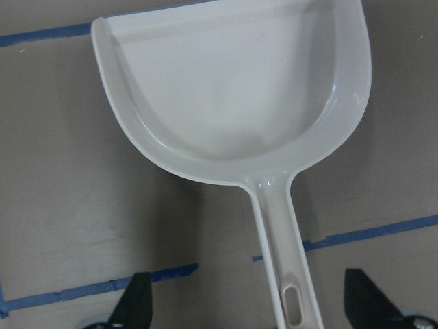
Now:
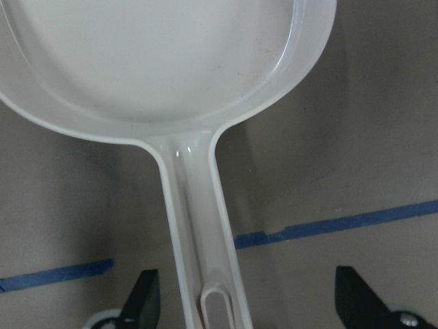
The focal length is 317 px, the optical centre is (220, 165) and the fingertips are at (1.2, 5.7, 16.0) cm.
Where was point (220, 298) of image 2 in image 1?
[295, 292]
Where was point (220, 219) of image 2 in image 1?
[295, 237]
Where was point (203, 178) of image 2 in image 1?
[281, 206]
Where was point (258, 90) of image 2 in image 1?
[307, 133]
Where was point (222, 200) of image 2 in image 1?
[293, 223]
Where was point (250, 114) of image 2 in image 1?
[314, 162]
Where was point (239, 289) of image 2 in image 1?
[310, 285]
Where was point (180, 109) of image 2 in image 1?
[249, 149]
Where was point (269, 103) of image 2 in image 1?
[327, 154]
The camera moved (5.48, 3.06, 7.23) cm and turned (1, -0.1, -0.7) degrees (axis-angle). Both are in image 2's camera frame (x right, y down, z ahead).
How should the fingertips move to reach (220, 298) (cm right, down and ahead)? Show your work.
In image 1: (295, 292)
Lens distortion: small
Without the rotation = (295, 292) rotated by (-1, 0.1, 0.7) degrees = (295, 299)
Disparity in x = 295 - 220 = 75 px
Pixels from centre = 295 - 220 = 75 px
Depth = (focal length * move right - pixels from centre * move ahead) / disparity = (317 * 5.48 - 75 * 7.23) / 75 = (1737.16 - 542.25) / 75 = 1194.91 / 75 = 15.9 cm
Right of the camera = (x - centre x) * depth / focal length = (220 - 220) * 15.9 / 317 = 0.0 cm
Down from the camera = (y - centre y) * depth / focal length = (298 - 165) * 15.9 / 317 = 6.7 cm
From the fingertips = (right, down, depth) - fingertips = (0.0, 6.7, 15.9) - (1.2, 5.7, 16.0) = (-1.2, 1.0, -0.1) cm
Between the fingers? yes
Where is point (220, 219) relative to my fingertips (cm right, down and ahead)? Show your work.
In image 1: (295, 237)
Lens distortion: small
Without the rotation = (295, 237) rotated by (-1, 0.1, 0.7) degrees = (295, 244)
Disparity in x = 295 - 220 = 75 px
Pixels from centre = 295 - 220 = 75 px
Depth = (focal length * move right - pixels from centre * move ahead) / disparity = (317 * 5.48 - 75 * 7.23) / 75 = (1737.16 - 542.25) / 75 = 1194.91 / 75 = 15.9 cm
Right of the camera = (x - centre x) * depth / focal length = (220 - 220) * 15.9 / 317 = 0.0 cm
Down from the camera = (y - centre y) * depth / focal length = (219 - 165) * 15.9 / 317 = 2.7 cm
From the fingertips = (right, down, depth) - fingertips = (0.0, 2.7, 15.9) - (1.2, 5.7, 16.0) = (-1.2, -3.0, -0.1) cm
Between the fingers? no
